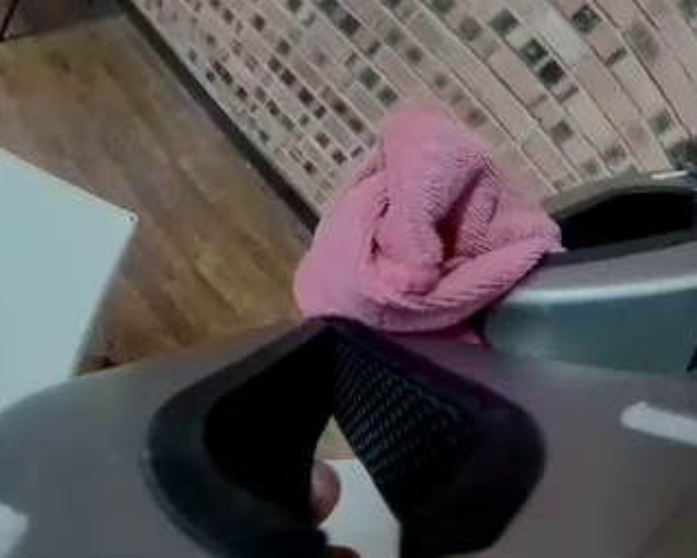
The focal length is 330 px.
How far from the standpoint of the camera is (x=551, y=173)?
64.2 cm

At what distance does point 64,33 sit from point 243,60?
72.7 centimetres

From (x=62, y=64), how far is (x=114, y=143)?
373 mm

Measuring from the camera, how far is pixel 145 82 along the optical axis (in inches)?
34.32

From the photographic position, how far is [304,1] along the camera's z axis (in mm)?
591

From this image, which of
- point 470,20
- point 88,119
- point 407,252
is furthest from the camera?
point 88,119

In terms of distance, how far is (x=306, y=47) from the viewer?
678 mm

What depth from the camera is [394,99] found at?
684 millimetres

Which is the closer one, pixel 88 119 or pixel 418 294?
pixel 418 294

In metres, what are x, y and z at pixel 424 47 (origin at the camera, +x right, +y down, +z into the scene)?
(0.174, -0.472, 0.568)

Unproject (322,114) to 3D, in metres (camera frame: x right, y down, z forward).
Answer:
(-0.068, -0.432, 0.800)

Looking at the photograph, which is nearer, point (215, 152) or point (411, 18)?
point (411, 18)

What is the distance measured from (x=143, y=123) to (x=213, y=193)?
33.0cm

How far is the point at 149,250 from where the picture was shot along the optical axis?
0.805 meters

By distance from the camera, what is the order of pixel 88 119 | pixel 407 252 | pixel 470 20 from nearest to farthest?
pixel 407 252, pixel 470 20, pixel 88 119

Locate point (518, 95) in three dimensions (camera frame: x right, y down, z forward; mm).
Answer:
(358, -346, 559)

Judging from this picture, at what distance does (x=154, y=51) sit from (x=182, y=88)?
21.4 cm

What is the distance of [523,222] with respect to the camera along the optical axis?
0.271 feet

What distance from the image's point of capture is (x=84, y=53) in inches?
29.07

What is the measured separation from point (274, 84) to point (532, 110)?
0.676 m

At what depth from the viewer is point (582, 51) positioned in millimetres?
447

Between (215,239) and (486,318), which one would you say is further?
(215,239)
